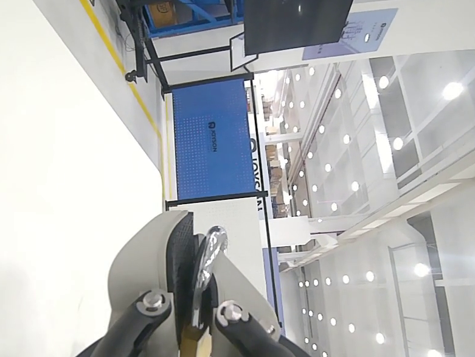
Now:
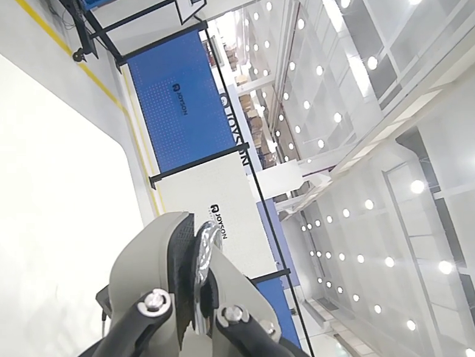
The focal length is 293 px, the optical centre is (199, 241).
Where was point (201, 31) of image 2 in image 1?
[246, 81]
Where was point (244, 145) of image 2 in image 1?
[263, 192]
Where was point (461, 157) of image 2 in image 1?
[468, 251]
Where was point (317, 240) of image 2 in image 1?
[311, 299]
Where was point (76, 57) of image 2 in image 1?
[128, 77]
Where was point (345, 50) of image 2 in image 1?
[374, 126]
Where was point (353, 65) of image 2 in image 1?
[379, 142]
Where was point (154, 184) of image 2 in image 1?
[169, 208]
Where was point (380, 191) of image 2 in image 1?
[383, 266]
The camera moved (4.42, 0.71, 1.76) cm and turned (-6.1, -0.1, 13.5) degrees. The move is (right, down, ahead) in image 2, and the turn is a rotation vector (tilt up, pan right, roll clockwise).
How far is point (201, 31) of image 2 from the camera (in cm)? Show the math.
Match in image 1: (246, 81)
Lens distortion: too large to triangulate
Estimated depth ≈ 321.3 cm
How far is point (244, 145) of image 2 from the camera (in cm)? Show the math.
Match in image 1: (263, 192)
Lens distortion: small
With the camera's turn undone = (263, 192) rotated by (6.1, 0.1, -13.5) degrees = (248, 145)
Shift in x = 248 − 244 = 4 px, too small to triangulate
Estimated depth ≈ 302.0 cm
